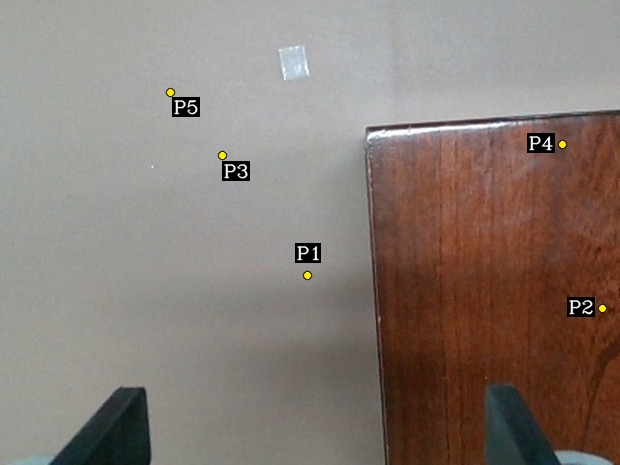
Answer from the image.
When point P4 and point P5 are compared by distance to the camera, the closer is point P4.
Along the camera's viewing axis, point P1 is 55.2 cm out.
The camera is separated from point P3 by 54.3 cm.
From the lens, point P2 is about 32.8 cm away.
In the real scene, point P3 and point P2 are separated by 35.1 cm, point to point.
